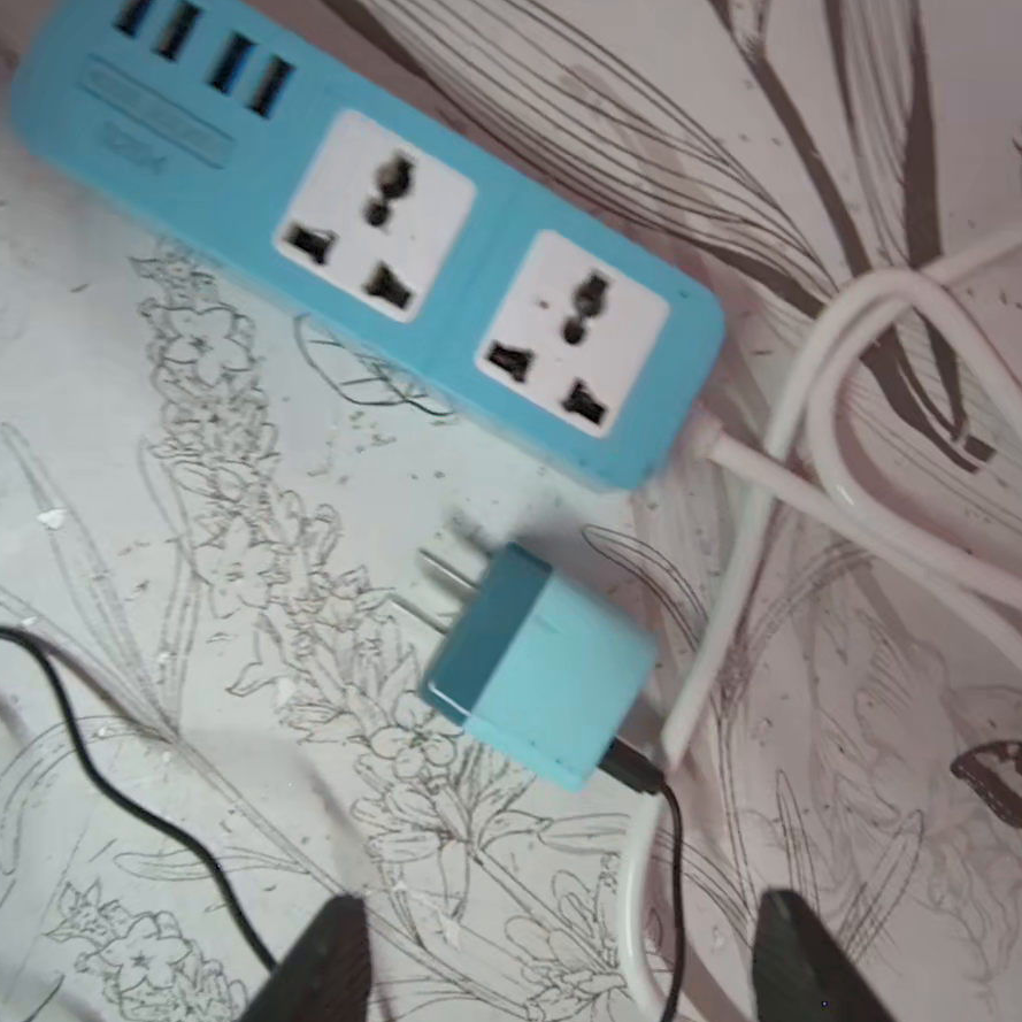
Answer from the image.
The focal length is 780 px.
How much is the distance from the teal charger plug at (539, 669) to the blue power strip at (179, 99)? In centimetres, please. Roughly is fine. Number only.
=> 14
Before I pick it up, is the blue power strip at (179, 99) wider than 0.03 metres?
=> yep
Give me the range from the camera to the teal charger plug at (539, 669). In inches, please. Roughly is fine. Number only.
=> 7
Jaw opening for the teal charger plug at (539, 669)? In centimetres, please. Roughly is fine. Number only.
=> 4
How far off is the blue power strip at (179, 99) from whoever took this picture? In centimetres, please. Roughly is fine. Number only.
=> 17
